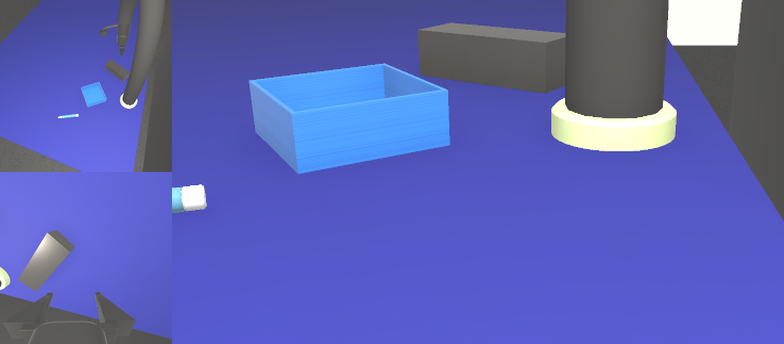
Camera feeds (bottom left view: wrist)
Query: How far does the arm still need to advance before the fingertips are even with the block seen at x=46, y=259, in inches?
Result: approx. 2.3 in
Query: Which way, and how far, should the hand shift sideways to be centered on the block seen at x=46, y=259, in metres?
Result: 0.060 m left
